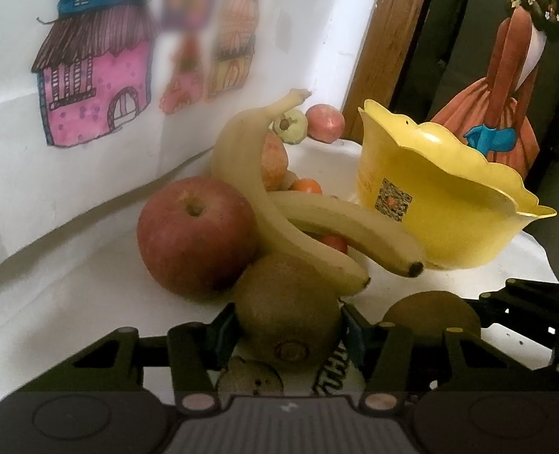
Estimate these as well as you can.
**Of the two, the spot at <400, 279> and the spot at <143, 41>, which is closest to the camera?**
The spot at <143, 41>.

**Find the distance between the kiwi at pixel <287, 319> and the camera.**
12.5 centimeters.

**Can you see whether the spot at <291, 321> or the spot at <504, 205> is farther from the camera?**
The spot at <504, 205>.

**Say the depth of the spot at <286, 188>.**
27.6 centimeters.

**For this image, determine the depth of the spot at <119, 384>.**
6.1 centimeters.

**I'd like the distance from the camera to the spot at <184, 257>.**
14.7 centimeters.

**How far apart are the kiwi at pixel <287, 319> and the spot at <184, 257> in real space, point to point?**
5.9 centimeters.

